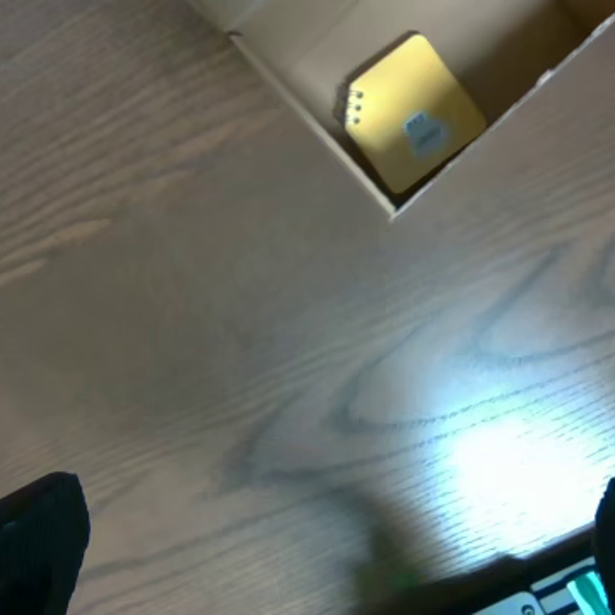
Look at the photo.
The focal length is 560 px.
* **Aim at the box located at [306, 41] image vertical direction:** Up
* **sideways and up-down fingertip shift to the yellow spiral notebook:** 5.3 centimeters right, then 2.2 centimeters up
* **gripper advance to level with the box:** 36.3 centimeters
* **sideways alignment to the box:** 2.1 centimeters left
